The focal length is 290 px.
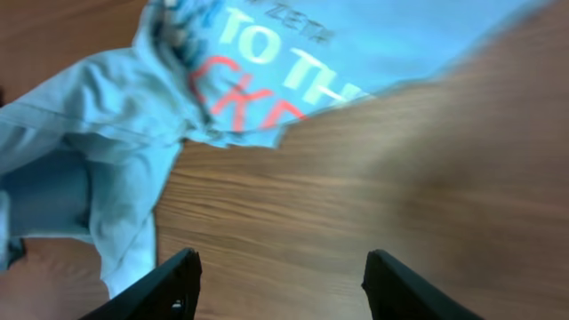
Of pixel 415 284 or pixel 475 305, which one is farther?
pixel 475 305

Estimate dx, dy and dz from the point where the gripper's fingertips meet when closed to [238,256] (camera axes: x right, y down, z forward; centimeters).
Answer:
(-4.6, 7.0, 21.5)

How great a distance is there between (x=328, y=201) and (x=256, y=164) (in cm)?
8.2

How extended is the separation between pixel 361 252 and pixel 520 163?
0.136 m

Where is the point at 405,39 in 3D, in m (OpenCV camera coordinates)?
(0.097, -0.093, 0.223)

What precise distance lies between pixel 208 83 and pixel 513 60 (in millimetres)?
256

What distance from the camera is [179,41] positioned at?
31.0cm

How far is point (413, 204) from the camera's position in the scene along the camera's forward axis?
231 millimetres

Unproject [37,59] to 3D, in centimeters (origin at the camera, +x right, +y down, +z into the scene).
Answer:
(-38.9, -15.9, 45.5)

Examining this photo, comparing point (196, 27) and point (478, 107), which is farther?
point (196, 27)

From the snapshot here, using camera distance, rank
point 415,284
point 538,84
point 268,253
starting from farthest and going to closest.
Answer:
point 268,253 → point 538,84 → point 415,284

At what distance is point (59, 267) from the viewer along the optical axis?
47.0 centimetres

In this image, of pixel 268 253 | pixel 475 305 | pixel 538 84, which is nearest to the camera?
pixel 538 84

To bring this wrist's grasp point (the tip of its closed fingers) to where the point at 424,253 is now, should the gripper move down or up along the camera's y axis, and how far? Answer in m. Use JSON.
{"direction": "down", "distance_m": 0.041}

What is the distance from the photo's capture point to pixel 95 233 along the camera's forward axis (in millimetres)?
391

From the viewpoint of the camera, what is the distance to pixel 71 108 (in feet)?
0.877

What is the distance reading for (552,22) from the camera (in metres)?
0.187

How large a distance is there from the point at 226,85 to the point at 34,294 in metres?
0.547

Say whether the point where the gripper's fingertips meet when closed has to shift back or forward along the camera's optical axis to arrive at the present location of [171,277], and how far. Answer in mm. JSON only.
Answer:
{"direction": "back", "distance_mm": 22}

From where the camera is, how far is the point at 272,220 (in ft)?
0.950

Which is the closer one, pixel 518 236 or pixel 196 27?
pixel 518 236

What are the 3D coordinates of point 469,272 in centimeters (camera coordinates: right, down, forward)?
(14.3, 8.6, 21.7)

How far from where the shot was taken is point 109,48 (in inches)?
14.89

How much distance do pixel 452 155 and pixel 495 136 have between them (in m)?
0.030

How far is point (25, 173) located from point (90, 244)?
0.535 feet

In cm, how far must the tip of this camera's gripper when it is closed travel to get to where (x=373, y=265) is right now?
2.9

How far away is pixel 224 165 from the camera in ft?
1.018
